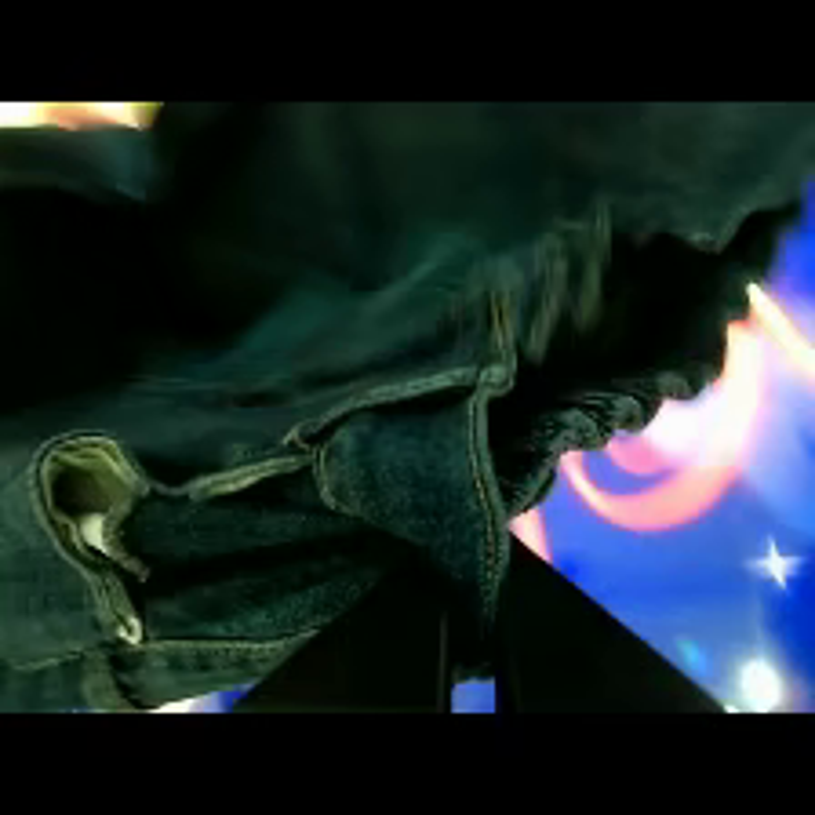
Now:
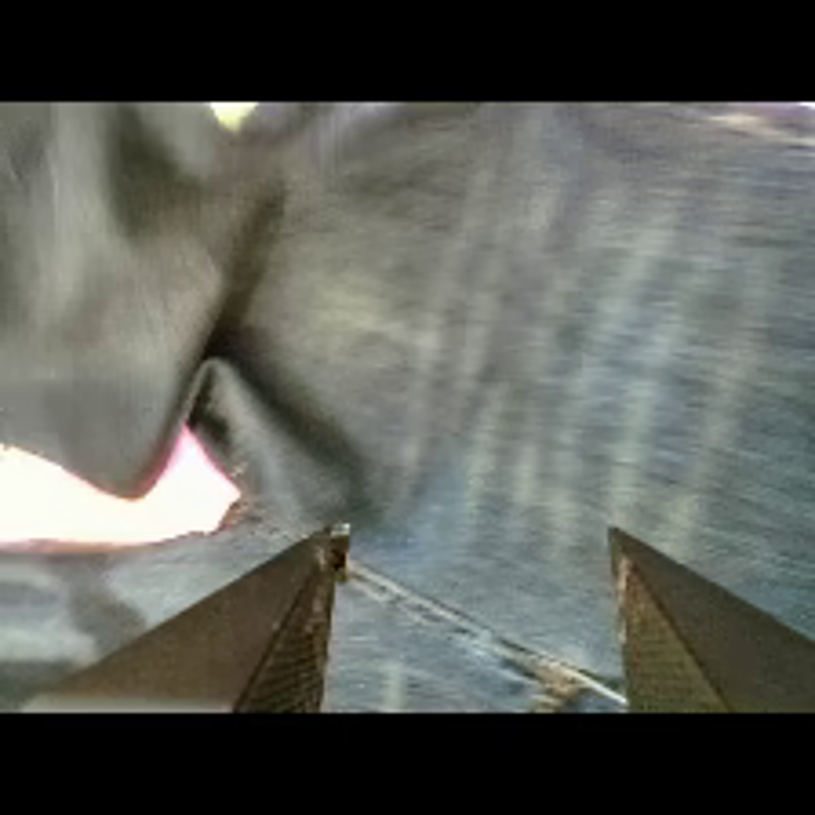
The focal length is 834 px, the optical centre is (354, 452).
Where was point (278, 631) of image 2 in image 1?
on the gripper
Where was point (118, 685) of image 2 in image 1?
on the gripper
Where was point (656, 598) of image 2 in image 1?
on the gripper
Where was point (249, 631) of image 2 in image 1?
on the gripper
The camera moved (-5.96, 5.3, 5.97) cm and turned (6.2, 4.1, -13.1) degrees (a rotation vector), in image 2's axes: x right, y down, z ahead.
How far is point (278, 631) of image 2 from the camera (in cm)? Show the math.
In image 1: it moves with the camera, so can't triangulate
Estimated depth ≈ 12.6 cm
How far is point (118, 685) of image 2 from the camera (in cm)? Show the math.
In image 1: it moves with the camera, so can't triangulate
Estimated depth ≈ 10.3 cm
